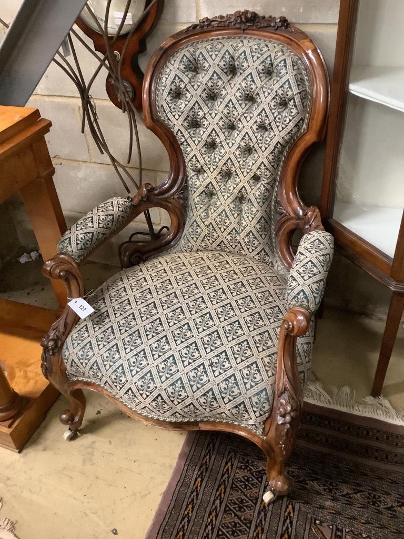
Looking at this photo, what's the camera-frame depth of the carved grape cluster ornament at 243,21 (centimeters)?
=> 166.1 cm, roughly.
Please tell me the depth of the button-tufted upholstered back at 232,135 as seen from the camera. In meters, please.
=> I'd say 1.745 m.
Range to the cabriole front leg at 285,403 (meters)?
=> Its depth is about 1.446 m.
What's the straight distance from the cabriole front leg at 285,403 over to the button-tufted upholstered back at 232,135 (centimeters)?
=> Roughly 72.8 cm in a straight line.
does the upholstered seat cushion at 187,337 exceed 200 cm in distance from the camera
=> No.
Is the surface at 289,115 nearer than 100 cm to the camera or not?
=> No.
